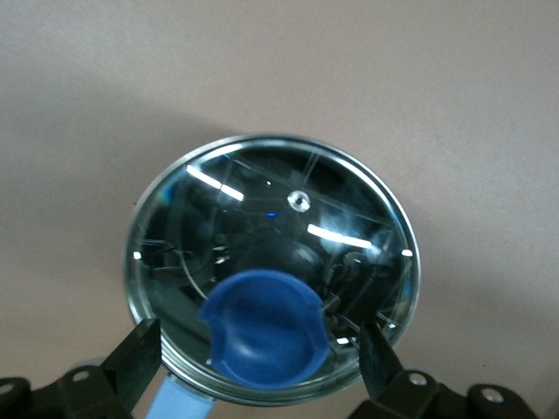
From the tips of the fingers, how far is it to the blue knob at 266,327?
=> 1.7 cm
